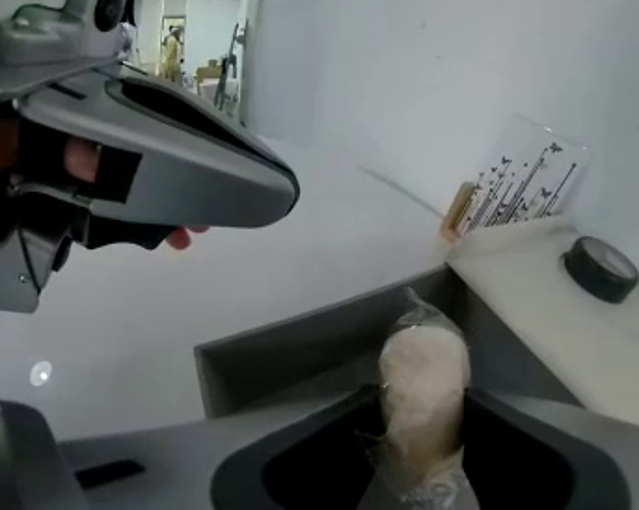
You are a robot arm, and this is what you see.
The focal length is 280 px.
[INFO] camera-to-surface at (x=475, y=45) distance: 23 centimetres
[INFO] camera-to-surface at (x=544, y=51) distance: 16 centimetres
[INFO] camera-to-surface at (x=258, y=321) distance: 19 centimetres
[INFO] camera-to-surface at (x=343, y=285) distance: 22 centimetres
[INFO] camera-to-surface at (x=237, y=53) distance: 268 centimetres
